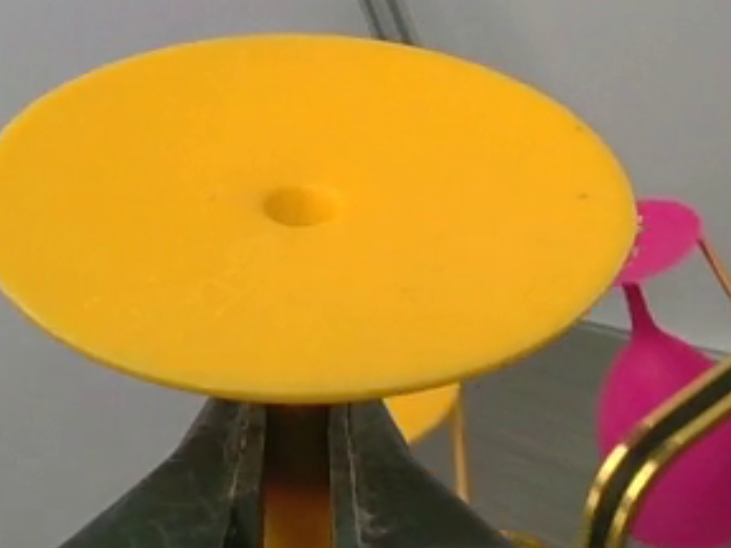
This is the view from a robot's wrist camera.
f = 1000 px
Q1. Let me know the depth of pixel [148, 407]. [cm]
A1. 86.3 centimeters

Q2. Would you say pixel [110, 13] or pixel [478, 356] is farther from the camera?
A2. pixel [110, 13]

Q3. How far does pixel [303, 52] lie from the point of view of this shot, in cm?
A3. 13.9 centimeters

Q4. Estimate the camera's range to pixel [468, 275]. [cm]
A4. 10.3 centimeters

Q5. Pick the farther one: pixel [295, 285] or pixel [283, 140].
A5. pixel [283, 140]

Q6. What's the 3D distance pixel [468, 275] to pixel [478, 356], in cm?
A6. 1.3 centimeters

